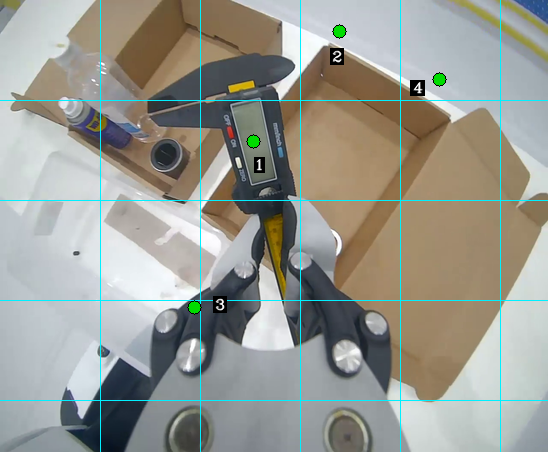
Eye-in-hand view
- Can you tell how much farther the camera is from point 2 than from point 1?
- approx. 118.1 centimetres
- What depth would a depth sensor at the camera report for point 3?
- approx. 7.2 centimetres
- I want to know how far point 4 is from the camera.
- approx. 122.9 centimetres
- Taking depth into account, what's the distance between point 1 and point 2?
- approx. 173.7 centimetres
